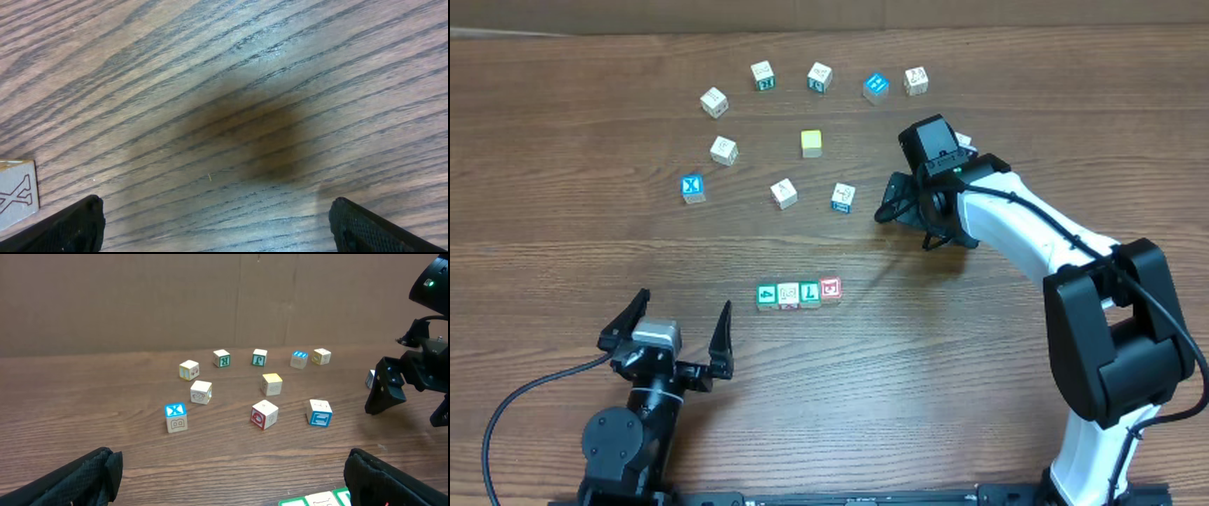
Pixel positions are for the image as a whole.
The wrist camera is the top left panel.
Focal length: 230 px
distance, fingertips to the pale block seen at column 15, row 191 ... 112 millimetres
